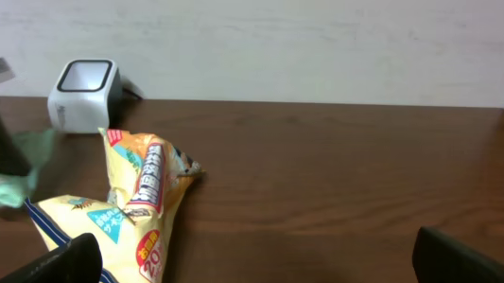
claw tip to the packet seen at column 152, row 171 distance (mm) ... 197
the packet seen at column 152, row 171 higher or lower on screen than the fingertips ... higher
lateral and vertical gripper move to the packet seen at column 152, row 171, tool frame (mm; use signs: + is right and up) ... -89, -60
